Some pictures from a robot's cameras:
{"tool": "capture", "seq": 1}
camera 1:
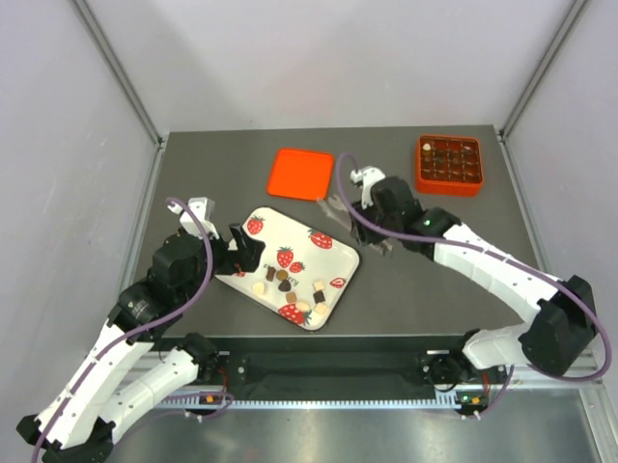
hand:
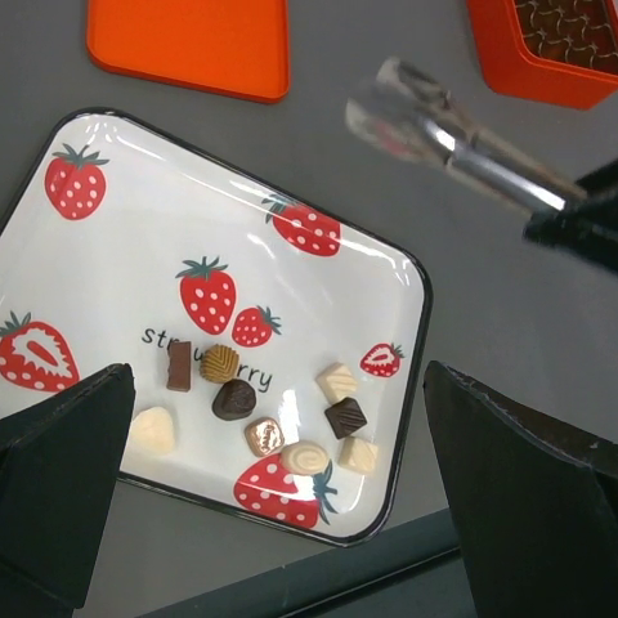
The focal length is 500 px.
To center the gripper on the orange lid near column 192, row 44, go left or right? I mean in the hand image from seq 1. Left.
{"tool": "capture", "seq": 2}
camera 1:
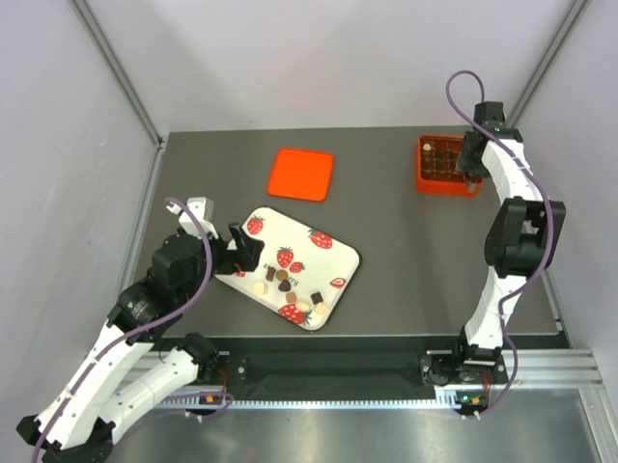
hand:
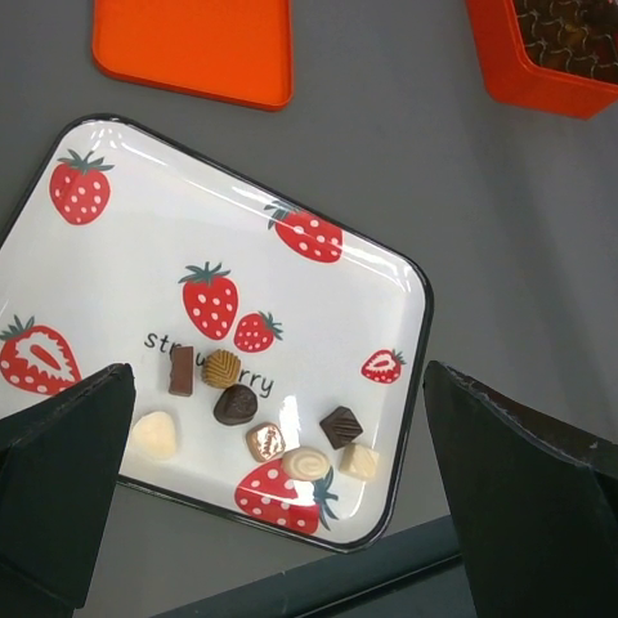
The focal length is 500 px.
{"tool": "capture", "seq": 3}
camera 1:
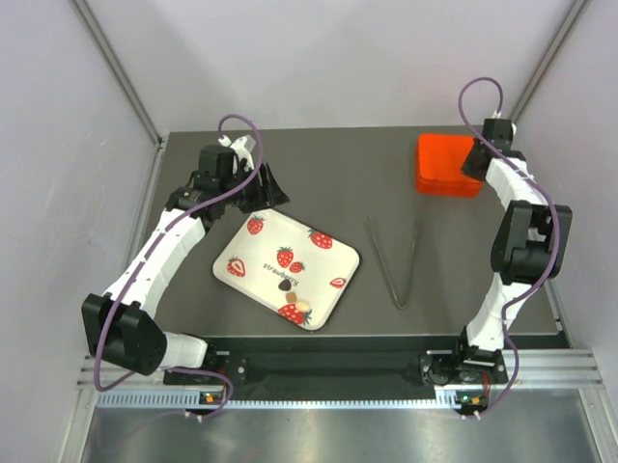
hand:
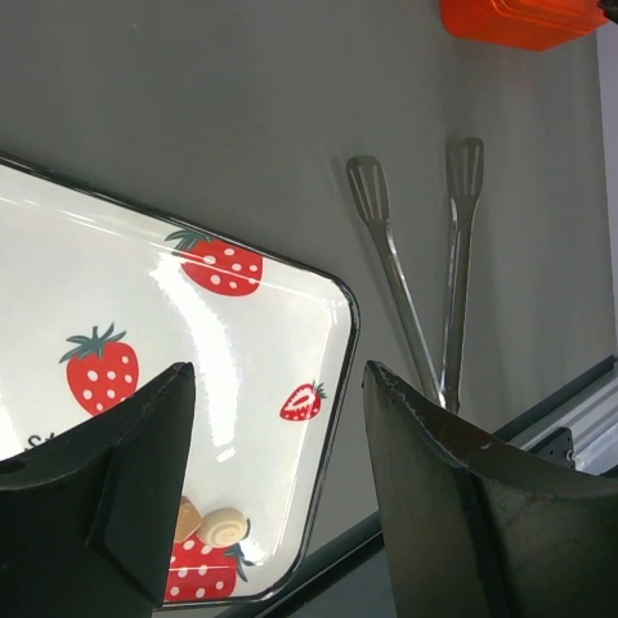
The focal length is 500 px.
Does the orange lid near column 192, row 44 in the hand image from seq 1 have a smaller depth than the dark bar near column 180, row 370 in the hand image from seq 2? No.
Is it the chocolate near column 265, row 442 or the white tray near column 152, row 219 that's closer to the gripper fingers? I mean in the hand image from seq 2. The chocolate.
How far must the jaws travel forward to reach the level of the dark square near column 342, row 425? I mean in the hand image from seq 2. 11.0 cm.
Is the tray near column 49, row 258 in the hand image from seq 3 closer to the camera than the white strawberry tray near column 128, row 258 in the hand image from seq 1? Yes.
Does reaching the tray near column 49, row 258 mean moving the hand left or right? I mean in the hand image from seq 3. Left.
